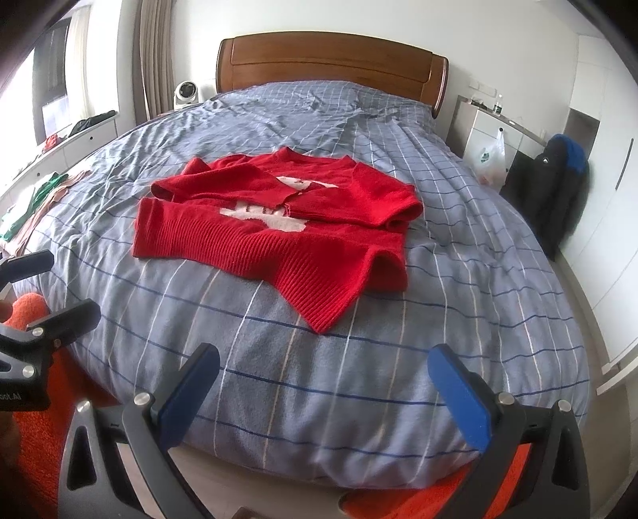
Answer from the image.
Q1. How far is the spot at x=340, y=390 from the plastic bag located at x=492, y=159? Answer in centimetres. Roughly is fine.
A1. 170

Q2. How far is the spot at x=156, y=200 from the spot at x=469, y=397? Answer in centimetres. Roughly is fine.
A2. 36

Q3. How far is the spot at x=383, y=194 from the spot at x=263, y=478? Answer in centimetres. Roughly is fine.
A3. 39

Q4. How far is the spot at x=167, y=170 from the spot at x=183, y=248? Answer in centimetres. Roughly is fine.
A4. 32

